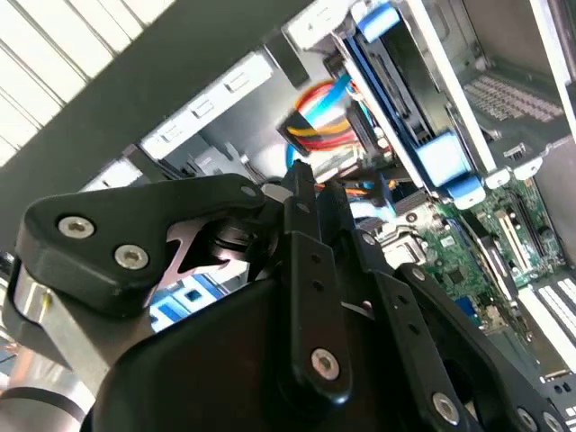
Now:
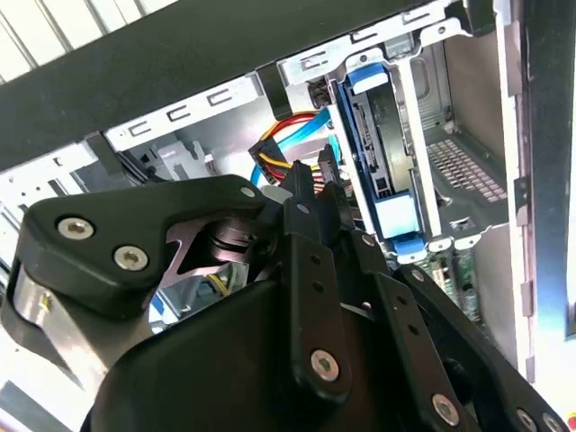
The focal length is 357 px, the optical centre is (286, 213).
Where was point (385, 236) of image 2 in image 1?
[436, 183]
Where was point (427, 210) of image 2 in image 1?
[475, 147]
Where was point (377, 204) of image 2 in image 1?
[419, 152]
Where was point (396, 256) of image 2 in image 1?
[452, 201]
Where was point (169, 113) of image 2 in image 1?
[194, 111]
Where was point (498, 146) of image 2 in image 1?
[539, 61]
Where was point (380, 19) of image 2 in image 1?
out of view
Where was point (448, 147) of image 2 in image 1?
[485, 84]
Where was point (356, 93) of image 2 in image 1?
[370, 41]
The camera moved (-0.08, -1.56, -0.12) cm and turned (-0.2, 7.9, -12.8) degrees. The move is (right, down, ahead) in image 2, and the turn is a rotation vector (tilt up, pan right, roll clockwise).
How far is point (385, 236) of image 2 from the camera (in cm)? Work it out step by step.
In image 1: (436, 183)
Lens distortion: small
Corrected for the turn = (436, 183) rotated by (0.2, -7.9, 12.8) degrees = (384, 210)
Shift in y = 210 - 236 = -26 px
Pixels from centre = 210 - 213 = -3 px
Depth = (focal length * move down - pixels from centre * move ahead) / shift = (357 * (-1.56) - (-3) * (-0.12)) / (-26) = (-556.92 - 0.36) / (-26) = -557.28 / (-26) = 21.4 cm
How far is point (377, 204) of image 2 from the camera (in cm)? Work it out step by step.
In image 1: (419, 152)
Lens distortion: small
Corrected for the turn = (419, 152) rotated by (0.2, -7.9, 12.8) degrees = (376, 178)
Shift in y = 178 - 204 = -26 px
Pixels from centre = 178 - 213 = -35 px
Depth = (focal length * move down - pixels from centre * move ahead) / shift = (357 * (-1.56) - (-35) * (-0.12)) / (-26) = (-556.92 - 4.2) / (-26) = -561.12 / (-26) = 21.6 cm
